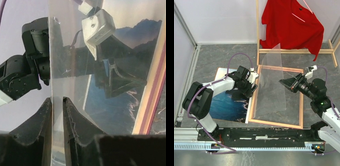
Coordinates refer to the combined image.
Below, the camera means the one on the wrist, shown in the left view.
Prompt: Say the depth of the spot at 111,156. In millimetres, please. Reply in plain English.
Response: From the lens, the spot at 111,156 is about 33 millimetres away.

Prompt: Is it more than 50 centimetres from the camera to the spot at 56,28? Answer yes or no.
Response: No

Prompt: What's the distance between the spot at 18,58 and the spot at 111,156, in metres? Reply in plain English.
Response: The distance from the spot at 18,58 to the spot at 111,156 is 0.372 metres.

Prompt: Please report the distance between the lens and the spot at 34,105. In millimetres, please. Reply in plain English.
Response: From the lens, the spot at 34,105 is about 853 millimetres away.

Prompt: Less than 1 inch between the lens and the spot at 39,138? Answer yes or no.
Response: No

